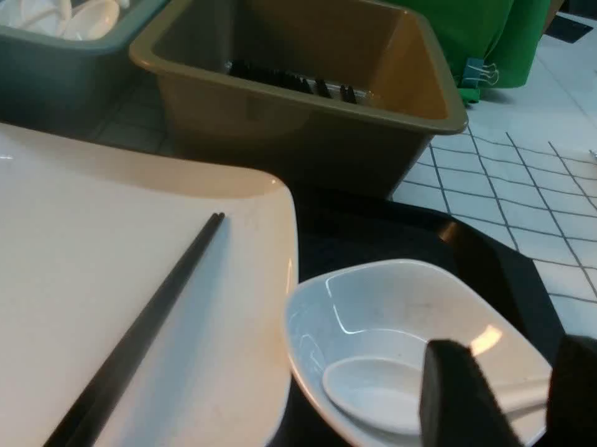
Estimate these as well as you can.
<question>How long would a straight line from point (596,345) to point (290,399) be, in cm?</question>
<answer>19cm</answer>
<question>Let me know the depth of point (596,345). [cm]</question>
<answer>10cm</answer>
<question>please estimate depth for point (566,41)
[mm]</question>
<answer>1083mm</answer>
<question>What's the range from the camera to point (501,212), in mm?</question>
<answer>476mm</answer>
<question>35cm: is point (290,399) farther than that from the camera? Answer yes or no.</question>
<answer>no</answer>
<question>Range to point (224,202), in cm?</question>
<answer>38cm</answer>
